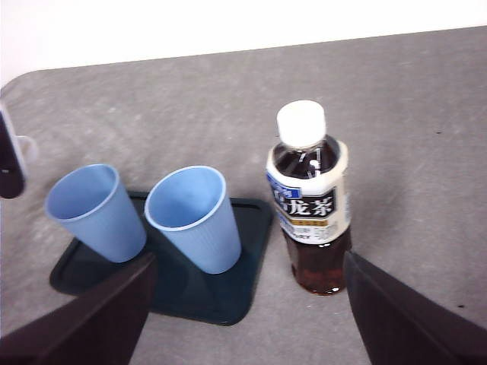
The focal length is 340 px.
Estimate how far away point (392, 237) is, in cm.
37.7
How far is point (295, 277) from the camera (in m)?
0.366
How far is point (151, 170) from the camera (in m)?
0.536
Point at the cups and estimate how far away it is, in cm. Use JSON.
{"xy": [100, 214], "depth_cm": 35.5}
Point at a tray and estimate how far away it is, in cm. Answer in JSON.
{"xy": [229, 300], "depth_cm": 36.3}
